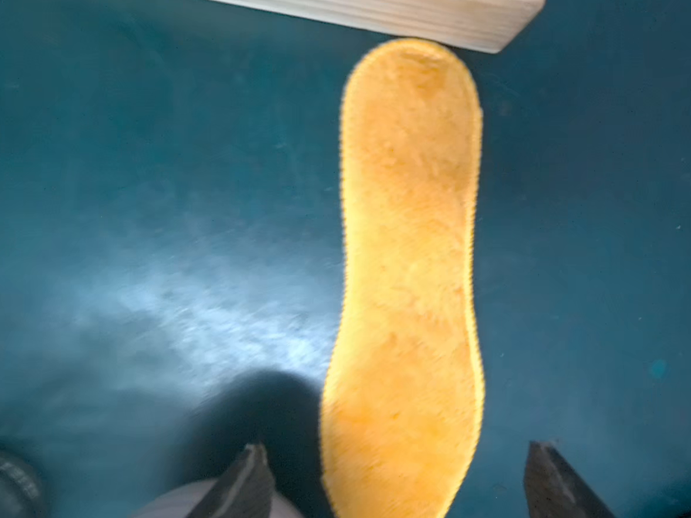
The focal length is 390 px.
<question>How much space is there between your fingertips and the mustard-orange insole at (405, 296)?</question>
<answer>about 9.7 centimetres</answer>
